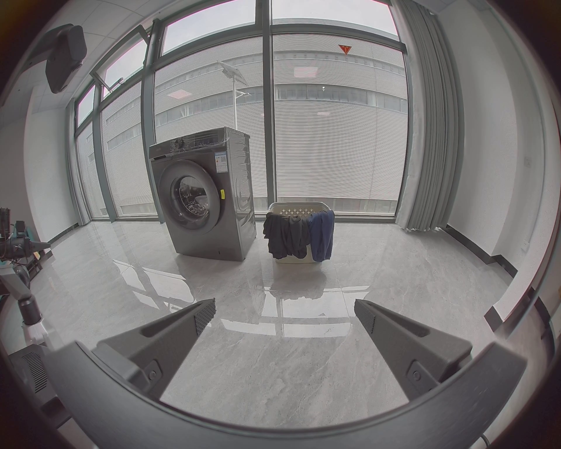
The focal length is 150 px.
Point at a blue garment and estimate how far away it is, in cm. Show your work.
Pixel: (320, 222)
Opposite edges: (320, 211), (325, 259)
Apparent span = √((325 − 320)² + (259 − 211)²) = 48 px
Real span ≈ 27.4 cm
Distance from the camera = focal length × real span ÷ apparent span = 150 × 27.4 ÷ 48 = 85.6 cm
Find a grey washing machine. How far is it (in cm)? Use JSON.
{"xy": [201, 170], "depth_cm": 72.2}
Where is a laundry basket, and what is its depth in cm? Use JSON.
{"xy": [304, 209], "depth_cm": 107.4}
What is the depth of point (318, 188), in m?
1.54
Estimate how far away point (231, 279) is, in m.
0.86
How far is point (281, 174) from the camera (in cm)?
150.1
